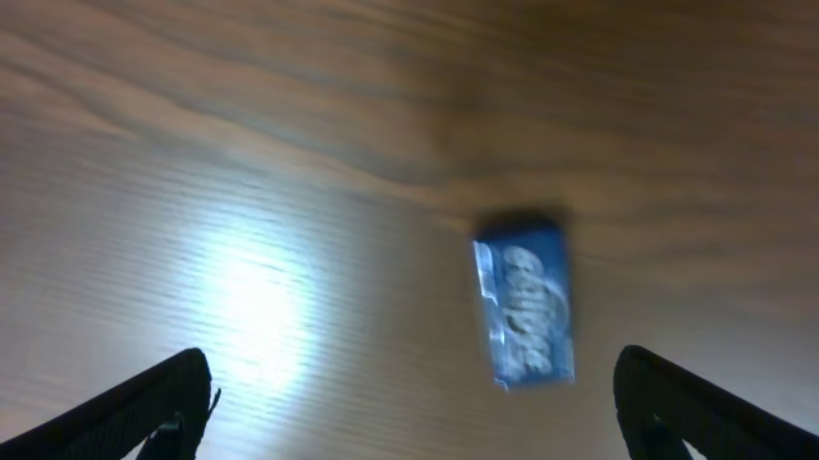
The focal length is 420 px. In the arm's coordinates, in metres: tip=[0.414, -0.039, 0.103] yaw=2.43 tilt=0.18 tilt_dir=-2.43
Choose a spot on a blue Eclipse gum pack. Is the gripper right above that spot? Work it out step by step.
Blue Eclipse gum pack: at (521, 257)
Where the gripper would land: (400, 242)
Offset right in the image ≈ 0.053 m
Offset up in the image ≈ 0.000 m
Image right, in the arm's axes = (cos(yaw), sin(yaw)) = (cos(2.43), sin(2.43)) = (-0.757, 0.653)
Image up, in the arm's axes = (-sin(yaw), cos(yaw)) = (-0.653, -0.757)
Move = offset right × image right + offset up × image up = 0.053 × (-0.757, 0.653) + 0.000 × (-0.653, -0.757) = (-0.040, 0.035) m
Target = tip + move = (0.414, -0.039) + (-0.040, 0.035) = (0.374, -0.004) m
Distance to move = √((-0.040)² + 0.035²) = 0.053 m
Lined up (within 0.02 m)? 0.053 ≥ 0.02, so no
